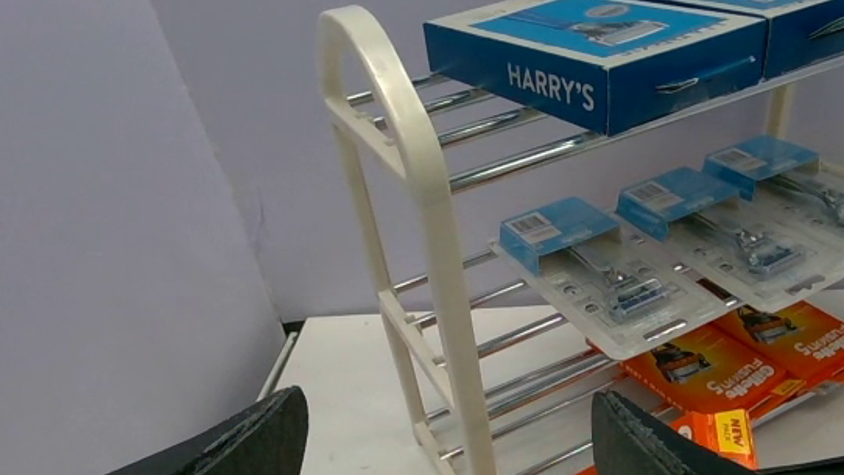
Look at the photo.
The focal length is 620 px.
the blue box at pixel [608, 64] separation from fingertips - 21.2 centimeters
